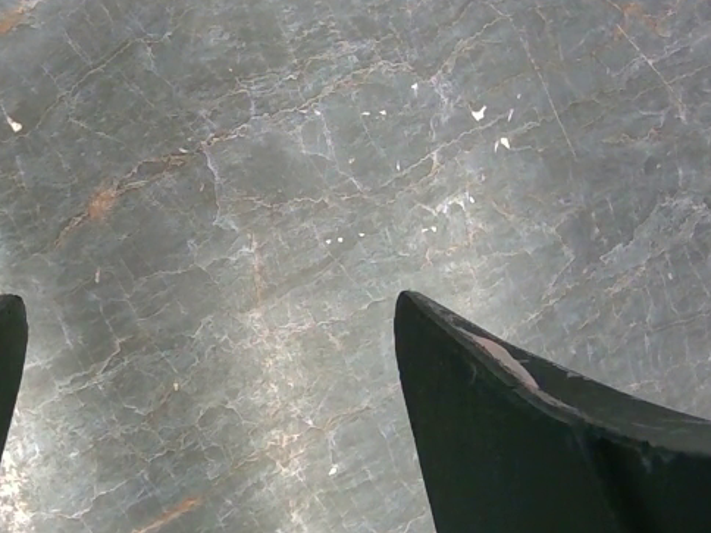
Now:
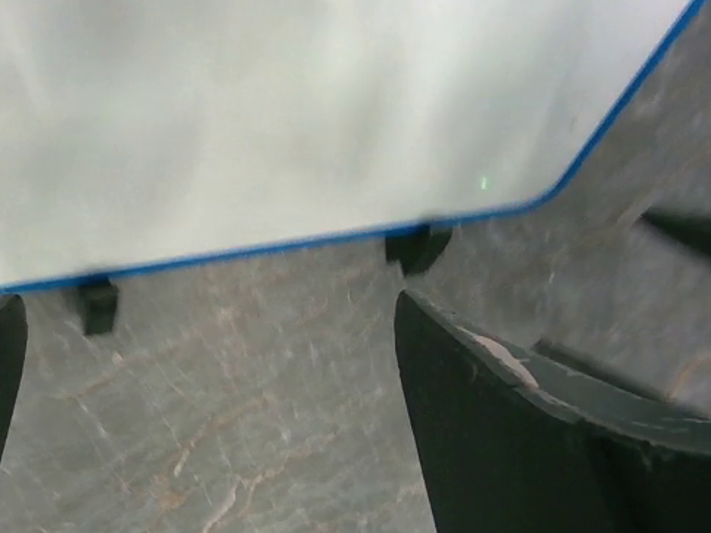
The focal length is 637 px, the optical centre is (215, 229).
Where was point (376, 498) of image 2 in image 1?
hidden
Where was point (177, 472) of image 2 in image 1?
hidden
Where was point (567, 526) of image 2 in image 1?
on the gripper
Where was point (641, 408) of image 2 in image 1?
on the gripper
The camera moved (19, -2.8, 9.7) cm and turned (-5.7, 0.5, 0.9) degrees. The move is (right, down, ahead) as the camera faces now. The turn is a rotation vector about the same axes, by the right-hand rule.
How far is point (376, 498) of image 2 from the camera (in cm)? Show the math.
Same point in image 1: hidden, so can't triangulate
Depth by eye: about 33.9 cm
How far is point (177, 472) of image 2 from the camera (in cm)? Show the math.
Same point in image 1: hidden, so can't triangulate
Depth by eye: about 30.6 cm
